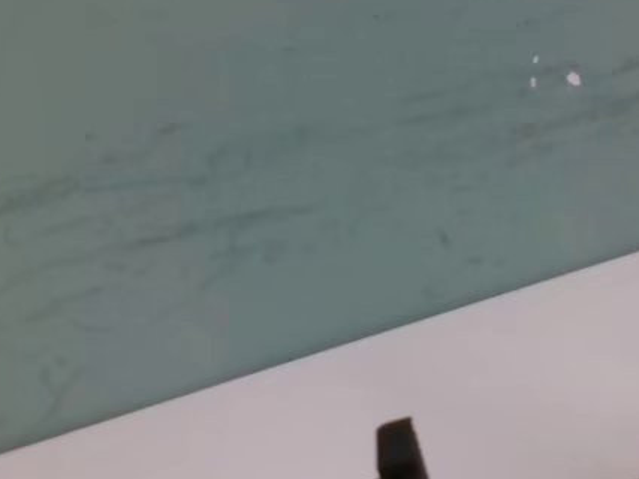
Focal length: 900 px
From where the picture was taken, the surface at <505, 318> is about 0.54 m away.
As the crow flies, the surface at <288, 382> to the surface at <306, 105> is 0.17 m.
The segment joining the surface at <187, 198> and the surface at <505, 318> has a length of 0.21 m.
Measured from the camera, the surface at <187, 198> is 0.54 m away.
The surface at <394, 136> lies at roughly 0.55 m from the camera.
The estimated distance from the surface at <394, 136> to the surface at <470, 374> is 0.16 m.
